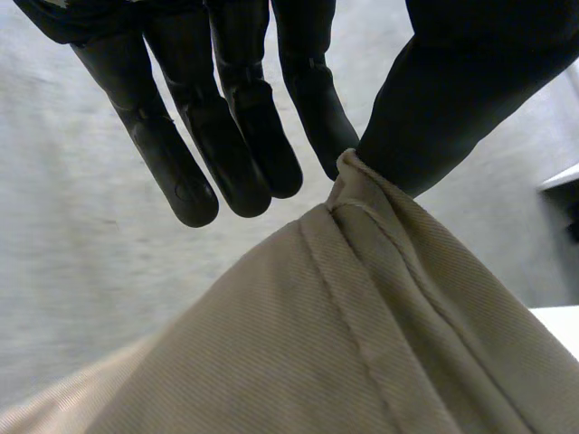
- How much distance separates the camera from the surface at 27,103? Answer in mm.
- Approx. 563 mm
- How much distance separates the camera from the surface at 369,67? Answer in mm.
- Approx. 1045 mm
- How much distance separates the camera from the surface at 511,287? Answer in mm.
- Approx. 1131 mm
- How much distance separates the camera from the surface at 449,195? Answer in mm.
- Approx. 1094 mm
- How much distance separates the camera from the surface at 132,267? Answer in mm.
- Approx. 578 mm
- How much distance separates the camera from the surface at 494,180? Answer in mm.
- Approx. 1262 mm
